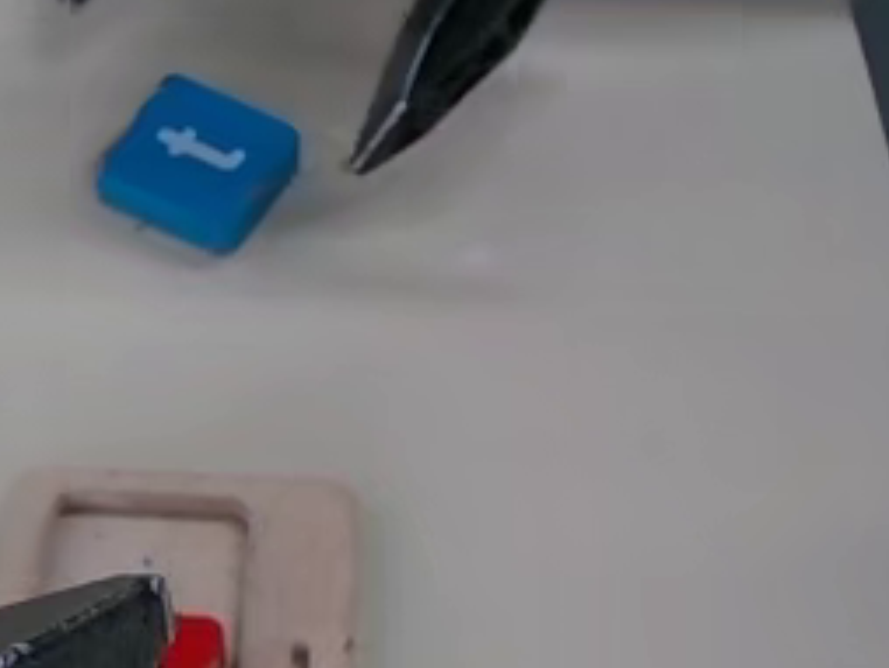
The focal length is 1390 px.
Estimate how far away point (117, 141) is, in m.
0.267
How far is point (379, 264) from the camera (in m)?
0.269
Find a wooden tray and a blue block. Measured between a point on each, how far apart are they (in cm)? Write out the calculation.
Wooden tray: at (257, 554), depth ~ 23.0 cm
Blue block: at (204, 162), depth ~ 26.7 cm
Offset across the image ~ 7.7 cm
Depth offset = 26.7 - 23.0 = 3.7 cm
Total distance = sqrt(offset across the image**2 + depth offset**2) = sqrt(7.7**2 + 3.7**2) = 8.5 cm
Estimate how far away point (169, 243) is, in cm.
26.3
